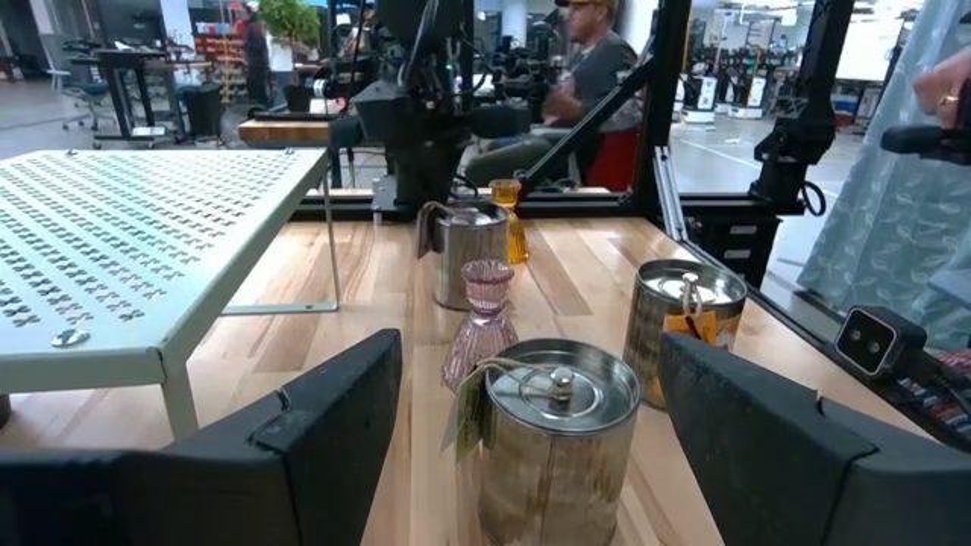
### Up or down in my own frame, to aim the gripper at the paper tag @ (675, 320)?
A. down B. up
A

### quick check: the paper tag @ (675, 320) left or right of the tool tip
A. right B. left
A

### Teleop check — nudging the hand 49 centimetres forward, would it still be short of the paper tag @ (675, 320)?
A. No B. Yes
A

